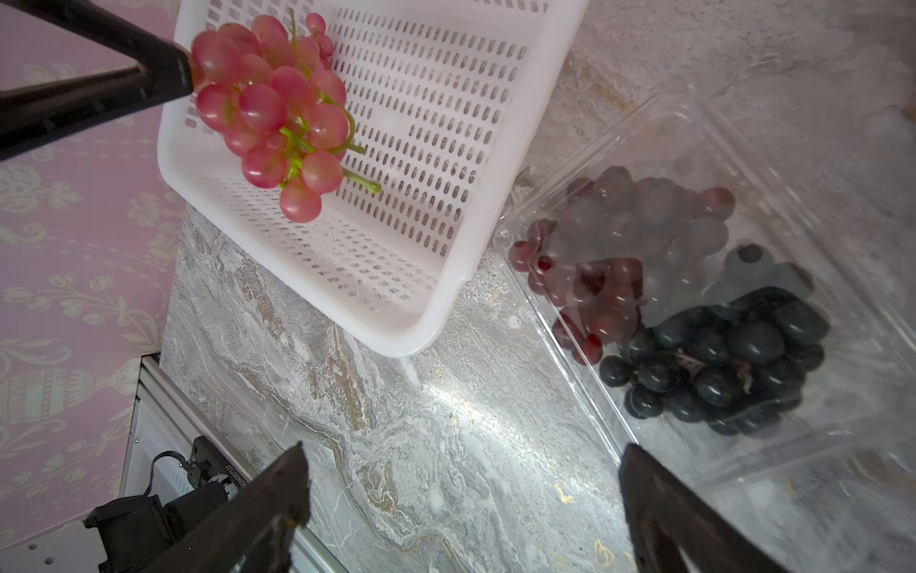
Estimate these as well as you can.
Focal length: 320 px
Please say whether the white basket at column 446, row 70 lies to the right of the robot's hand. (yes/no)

no

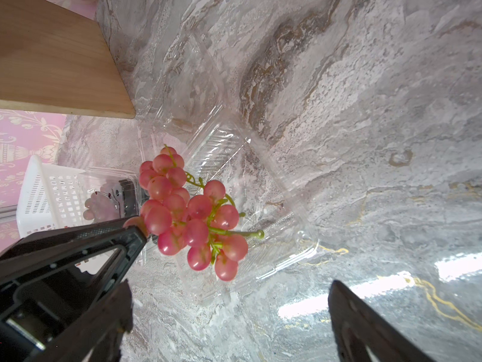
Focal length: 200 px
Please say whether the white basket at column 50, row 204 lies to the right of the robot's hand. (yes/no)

no

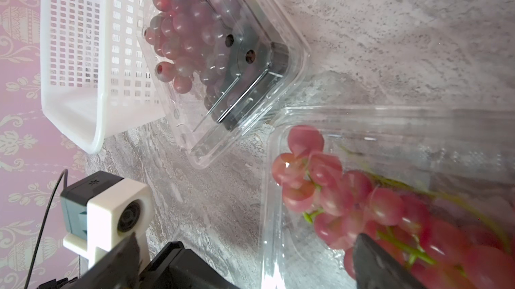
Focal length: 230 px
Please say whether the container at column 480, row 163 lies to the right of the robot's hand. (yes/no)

yes

